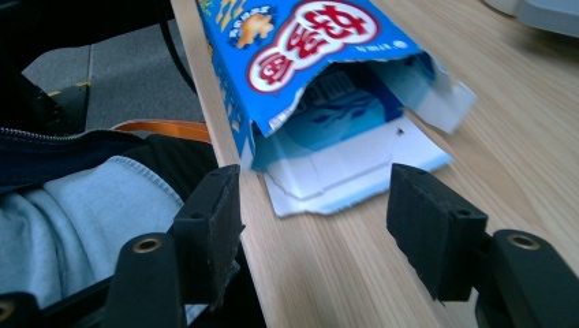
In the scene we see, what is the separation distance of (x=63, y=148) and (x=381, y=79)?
0.824ft

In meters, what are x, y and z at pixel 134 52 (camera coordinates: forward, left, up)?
(1.388, 0.727, 0.523)

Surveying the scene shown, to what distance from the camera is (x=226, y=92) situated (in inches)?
6.28

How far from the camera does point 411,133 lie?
155 millimetres

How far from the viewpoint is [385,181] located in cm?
14.2

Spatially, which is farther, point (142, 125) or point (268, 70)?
point (142, 125)

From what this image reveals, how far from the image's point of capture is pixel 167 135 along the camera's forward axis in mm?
283

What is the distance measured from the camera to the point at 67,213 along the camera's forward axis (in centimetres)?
21.0

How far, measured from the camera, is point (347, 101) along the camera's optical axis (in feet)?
0.578

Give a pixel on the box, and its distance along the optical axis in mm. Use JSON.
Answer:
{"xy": [301, 47], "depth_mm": 135}

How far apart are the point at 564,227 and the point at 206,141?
0.252 metres

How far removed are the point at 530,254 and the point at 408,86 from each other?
4.73 inches

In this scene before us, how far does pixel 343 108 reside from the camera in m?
0.174

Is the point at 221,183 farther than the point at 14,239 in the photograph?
No

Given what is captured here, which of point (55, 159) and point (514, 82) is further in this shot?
point (55, 159)

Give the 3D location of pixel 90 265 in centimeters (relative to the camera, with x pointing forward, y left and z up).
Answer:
(18.9, 12.7, -6.6)

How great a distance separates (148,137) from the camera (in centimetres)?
28.7

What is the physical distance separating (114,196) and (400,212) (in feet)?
0.674
